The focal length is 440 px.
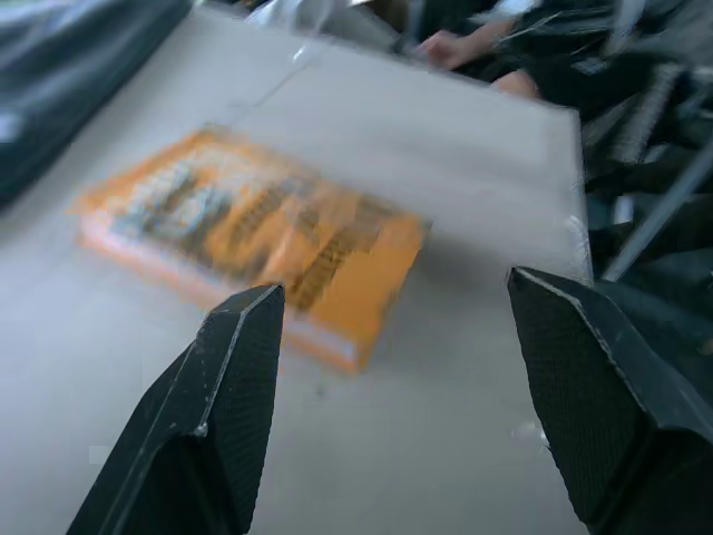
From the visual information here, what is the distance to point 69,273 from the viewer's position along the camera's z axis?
27.7cm

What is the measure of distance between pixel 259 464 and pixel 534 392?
5.4 cm

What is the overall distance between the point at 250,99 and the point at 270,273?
31.0cm

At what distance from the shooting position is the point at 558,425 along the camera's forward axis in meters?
0.076

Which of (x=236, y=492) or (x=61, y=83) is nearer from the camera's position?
(x=236, y=492)

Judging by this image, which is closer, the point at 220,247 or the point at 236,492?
the point at 236,492

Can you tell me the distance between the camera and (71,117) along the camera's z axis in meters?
0.392

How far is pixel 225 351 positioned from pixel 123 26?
587 millimetres

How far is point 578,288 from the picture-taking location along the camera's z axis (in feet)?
0.266

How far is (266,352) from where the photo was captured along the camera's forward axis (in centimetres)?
8.6

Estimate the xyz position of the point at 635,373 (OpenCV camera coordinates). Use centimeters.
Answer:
(3.9, 1.5, 6.1)

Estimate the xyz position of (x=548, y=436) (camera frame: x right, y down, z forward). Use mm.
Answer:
(35, 31, 80)

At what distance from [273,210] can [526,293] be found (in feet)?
0.817

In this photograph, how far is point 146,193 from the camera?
31.1 centimetres

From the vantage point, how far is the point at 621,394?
2.36 inches

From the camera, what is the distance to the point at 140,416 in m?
0.061

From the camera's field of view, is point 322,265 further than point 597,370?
Yes

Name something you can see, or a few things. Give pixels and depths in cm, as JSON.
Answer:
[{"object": "yellow-orange book", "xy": [244, 240], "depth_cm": 29.4}]
